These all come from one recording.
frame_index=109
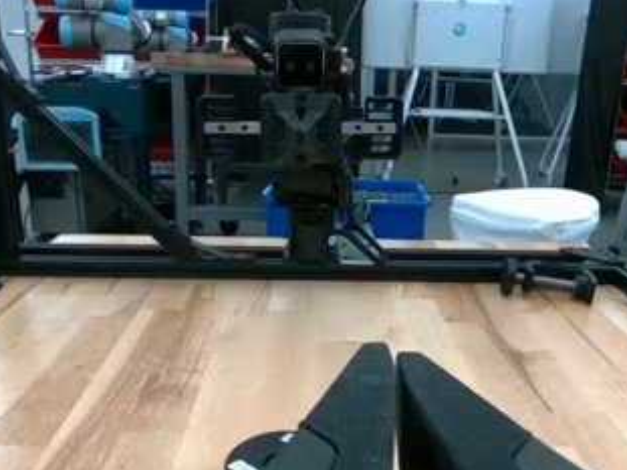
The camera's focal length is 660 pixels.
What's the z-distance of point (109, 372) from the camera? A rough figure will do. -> It's about 2 ft away.
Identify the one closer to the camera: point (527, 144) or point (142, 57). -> Pretty sure it's point (142, 57).
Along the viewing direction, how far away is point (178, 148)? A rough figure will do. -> The camera is 8 ft from point (178, 148).
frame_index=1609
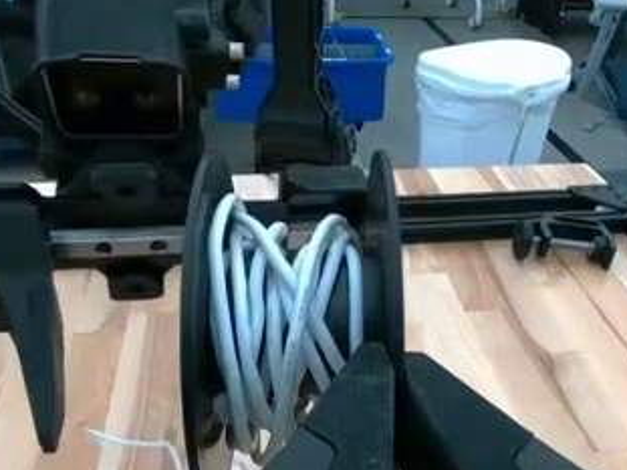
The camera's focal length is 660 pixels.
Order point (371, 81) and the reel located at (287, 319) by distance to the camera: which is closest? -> The reel located at (287, 319), by the look of it.
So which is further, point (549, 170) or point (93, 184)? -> point (549, 170)
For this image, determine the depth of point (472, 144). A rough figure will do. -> I'd say 6 ft.
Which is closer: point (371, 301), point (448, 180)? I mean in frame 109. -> Point (371, 301), by the look of it.
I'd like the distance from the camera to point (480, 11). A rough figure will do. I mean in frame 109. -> The camera is 15 ft from point (480, 11).
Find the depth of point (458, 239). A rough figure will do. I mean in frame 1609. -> Roughly 2 ft from the viewpoint.
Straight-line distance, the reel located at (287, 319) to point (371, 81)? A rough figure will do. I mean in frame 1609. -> About 6 ft apart.
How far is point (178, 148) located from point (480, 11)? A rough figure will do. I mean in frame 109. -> My estimate is 10 ft.
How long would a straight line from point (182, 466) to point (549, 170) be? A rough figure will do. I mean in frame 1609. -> About 2 ft.
